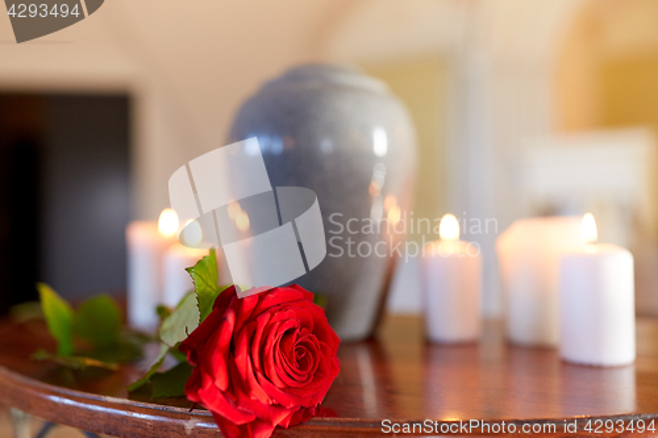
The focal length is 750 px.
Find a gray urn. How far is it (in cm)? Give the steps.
Position in the image: (344, 178)
Edges: (312, 65), (373, 330)
Apparent size = √((373 − 312)² + (330 − 65)²) = 272 px
Physical size ≈ 25.0 cm
Distance = focal length × physical size ÷ apparent size = 750 × 25.0 ÷ 272 = 68.9 cm
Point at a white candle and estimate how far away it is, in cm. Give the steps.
Position in the image: (596, 303)
Edges: (590, 215), (600, 365)
Apparent size = √((600 − 590)² + (365 − 215)²) = 150 px
Physical size ≈ 11.8 cm
Distance = focal length × physical size ÷ apparent size = 750 × 11.8 ÷ 150 = 59.0 cm
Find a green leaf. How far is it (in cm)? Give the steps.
Position in the image: (74, 361)
Edges: (32, 355), (117, 367)
Apparent size = √((117 − 32)² + (367 − 355)²) = 86 px
Physical size ≈ 6.9 cm
Distance = focal length × physical size ÷ apparent size = 750 × 6.9 ÷ 86 = 60.2 cm
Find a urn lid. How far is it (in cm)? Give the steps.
Position in the image: (324, 78)
Edges: (265, 83), (387, 87)
Apparent size = √((387 − 265)² + (87 − 83)²) = 122 px
Physical size ≈ 11.5 cm
Distance = focal length × physical size ÷ apparent size = 750 × 11.5 ÷ 122 = 70.7 cm
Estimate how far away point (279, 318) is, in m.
0.472
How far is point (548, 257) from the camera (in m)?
0.685
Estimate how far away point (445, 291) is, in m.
0.714
